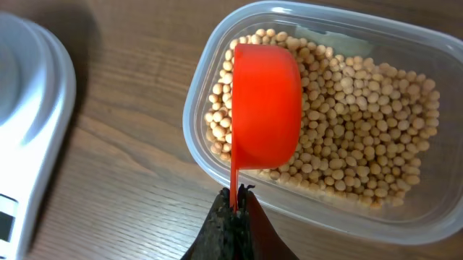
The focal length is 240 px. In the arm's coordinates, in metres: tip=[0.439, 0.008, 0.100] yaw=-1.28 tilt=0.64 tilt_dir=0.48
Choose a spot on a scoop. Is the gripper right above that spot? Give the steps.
Scoop: at (265, 101)
Where the gripper would land: (247, 193)
Error right in the image ≈ 0.015 m
Error up in the image ≈ 0.046 m
Image right, in the arm's axes = (cos(yaw), sin(yaw)) = (cos(-1.28), sin(-1.28)) = (0.287, -0.958)
Image up, in the arm's axes = (-sin(yaw), cos(yaw)) = (0.958, 0.287)
Move = error right · image right + error up · image up = 0.015 · (0.287, -0.958) + 0.046 · (0.958, 0.287) = (0.048, -0.001) m
New position = tip + move = (0.439, 0.008) + (0.048, -0.001) = (0.487, 0.007) m
Length of the move = √(0.048² + (-0.001)²) = 0.048 m
Lined up (within 0.02 m)? 0.048 ≥ 0.02, so no
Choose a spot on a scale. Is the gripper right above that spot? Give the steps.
Scale: at (37, 76)
Where the gripper would land: (247, 193)
Error right in the image ≈ -0.179 m
Error up in the image ≈ 0.099 m
Image right, in the arm's axes = (cos(yaw), sin(yaw)) = (cos(-1.28), sin(-1.28)) = (0.287, -0.958)
Image up, in the arm's axes = (-sin(yaw), cos(yaw)) = (0.958, 0.287)
Move = error right · image right + error up · image up = -0.179 · (0.287, -0.958) + 0.099 · (0.958, 0.287) = (0.043, 0.200) m
New position = tip + move = (0.439, 0.008) + (0.043, 0.200) = (0.482, 0.208) m
Length of the move = √(0.043² + 0.200²) = 0.205 m
Lined up (within 0.02 m)? 0.205 ≥ 0.02, so no
